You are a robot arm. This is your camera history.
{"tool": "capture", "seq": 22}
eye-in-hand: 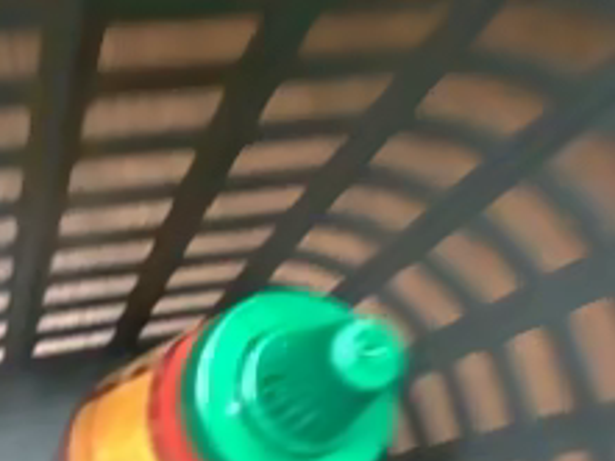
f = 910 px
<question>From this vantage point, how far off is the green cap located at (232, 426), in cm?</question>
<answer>16 centimeters</answer>
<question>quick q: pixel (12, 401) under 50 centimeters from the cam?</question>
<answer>yes</answer>
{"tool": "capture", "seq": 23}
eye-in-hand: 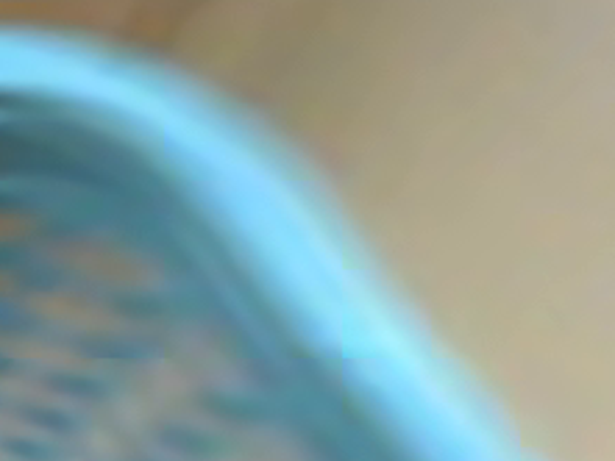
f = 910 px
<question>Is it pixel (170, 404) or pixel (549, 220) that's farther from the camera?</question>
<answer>pixel (549, 220)</answer>
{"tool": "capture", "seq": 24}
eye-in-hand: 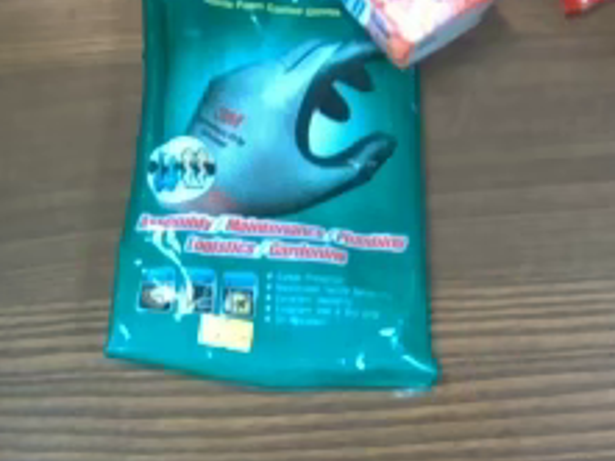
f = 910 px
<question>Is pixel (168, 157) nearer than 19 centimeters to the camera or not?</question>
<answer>no</answer>
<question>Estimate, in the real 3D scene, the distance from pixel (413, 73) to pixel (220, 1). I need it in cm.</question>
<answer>9 centimeters</answer>
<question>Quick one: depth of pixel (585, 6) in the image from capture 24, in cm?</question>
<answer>47 centimeters</answer>
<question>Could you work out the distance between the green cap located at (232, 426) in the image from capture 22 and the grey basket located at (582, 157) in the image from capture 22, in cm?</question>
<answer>9 centimeters</answer>
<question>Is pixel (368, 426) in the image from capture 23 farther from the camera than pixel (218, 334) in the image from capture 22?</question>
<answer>yes</answer>
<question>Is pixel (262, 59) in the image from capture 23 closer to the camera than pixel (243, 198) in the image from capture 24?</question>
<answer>no</answer>
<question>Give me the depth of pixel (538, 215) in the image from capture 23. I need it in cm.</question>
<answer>49 centimeters</answer>
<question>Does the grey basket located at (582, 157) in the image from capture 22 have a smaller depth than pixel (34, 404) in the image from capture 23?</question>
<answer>yes</answer>
